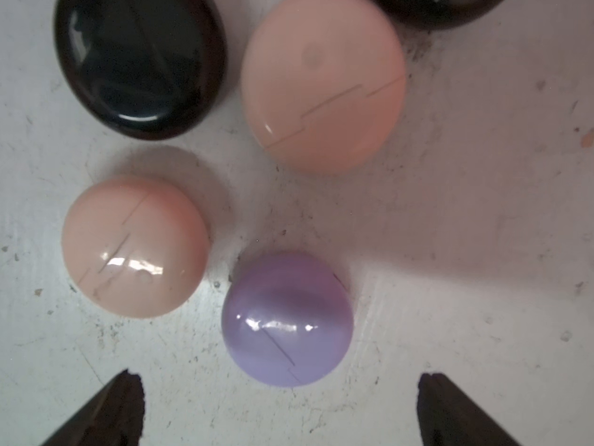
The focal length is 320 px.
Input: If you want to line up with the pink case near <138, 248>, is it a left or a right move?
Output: left
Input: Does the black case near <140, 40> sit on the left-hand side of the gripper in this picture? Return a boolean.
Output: True
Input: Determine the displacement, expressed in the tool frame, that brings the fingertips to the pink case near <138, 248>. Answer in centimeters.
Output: left: 5.0, then up: 3.1, then forward: 2.6
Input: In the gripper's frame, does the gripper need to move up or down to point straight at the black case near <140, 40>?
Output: up
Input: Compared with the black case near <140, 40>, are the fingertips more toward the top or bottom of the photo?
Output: Bottom
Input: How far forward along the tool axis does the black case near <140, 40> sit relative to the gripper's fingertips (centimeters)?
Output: 3.7
